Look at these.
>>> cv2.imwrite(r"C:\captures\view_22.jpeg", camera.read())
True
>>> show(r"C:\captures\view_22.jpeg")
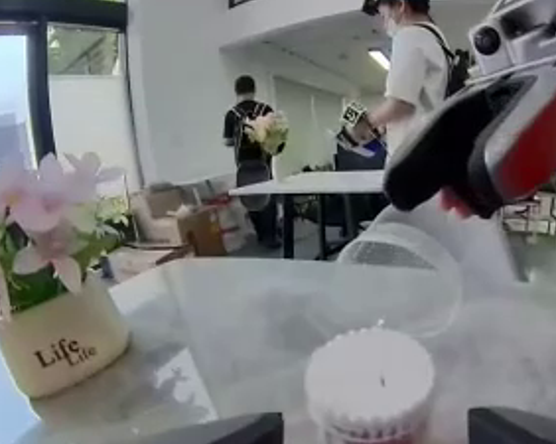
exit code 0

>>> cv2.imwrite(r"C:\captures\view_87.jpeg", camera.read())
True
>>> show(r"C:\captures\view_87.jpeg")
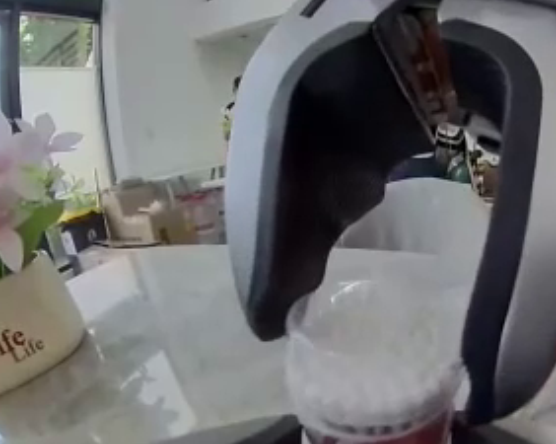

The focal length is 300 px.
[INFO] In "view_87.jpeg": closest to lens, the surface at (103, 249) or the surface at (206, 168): The surface at (103, 249)
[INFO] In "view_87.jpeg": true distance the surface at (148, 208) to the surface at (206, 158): 4 feet
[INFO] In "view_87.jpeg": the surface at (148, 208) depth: 8 feet
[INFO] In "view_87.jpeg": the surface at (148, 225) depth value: 8 feet
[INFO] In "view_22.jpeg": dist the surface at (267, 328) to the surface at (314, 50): 16 feet
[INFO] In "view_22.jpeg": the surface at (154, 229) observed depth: 8 feet
